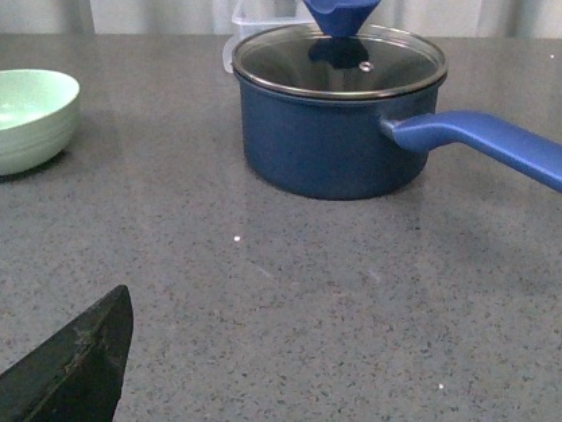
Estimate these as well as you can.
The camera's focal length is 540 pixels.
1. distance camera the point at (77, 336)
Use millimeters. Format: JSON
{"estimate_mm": 84}
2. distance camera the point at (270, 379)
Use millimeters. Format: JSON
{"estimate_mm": 277}
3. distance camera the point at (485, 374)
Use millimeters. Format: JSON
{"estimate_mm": 276}
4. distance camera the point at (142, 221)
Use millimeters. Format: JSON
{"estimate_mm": 393}
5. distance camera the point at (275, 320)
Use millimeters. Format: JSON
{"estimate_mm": 311}
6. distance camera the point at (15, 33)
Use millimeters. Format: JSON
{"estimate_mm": 799}
